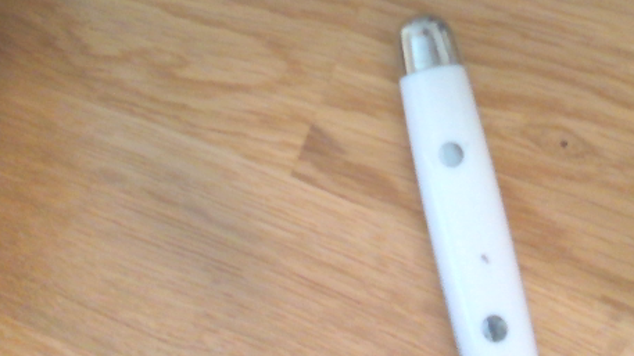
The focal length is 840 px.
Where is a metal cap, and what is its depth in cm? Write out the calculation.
Position in the image: (427, 39)
Edge pixels: (401, 47), (453, 37)
Span in pixels = √((453 - 401)² + (47 - 37)²) = 53 px
Actual span ≈ 1.2 cm
Depth = focal length × actual span / span in pixels = 840 × 1.2 / 53 = 19.0 cm
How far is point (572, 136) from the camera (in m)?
0.196
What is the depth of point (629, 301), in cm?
18.8
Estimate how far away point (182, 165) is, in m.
0.197
